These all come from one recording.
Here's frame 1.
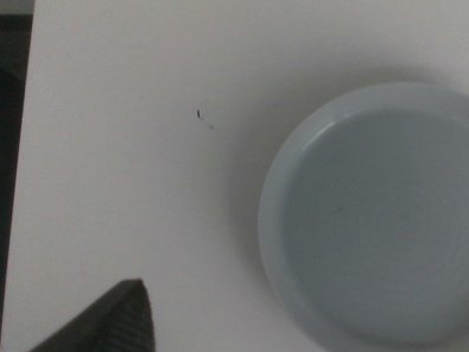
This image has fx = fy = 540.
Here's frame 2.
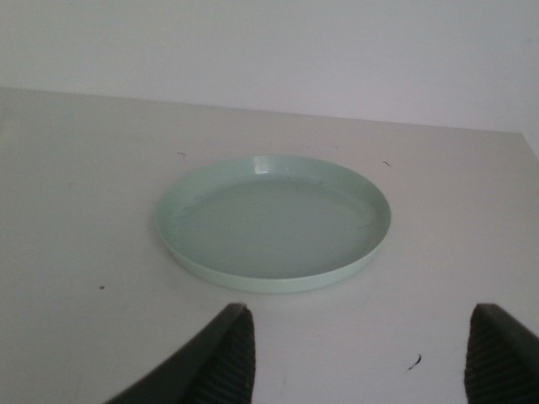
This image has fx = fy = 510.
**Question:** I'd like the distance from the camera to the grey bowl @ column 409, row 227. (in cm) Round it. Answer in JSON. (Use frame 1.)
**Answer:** {"estimate_cm": 34}

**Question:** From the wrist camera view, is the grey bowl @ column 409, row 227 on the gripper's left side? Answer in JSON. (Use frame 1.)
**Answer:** {"estimate": false}

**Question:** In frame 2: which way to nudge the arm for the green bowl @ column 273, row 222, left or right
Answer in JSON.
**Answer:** {"estimate": "left"}

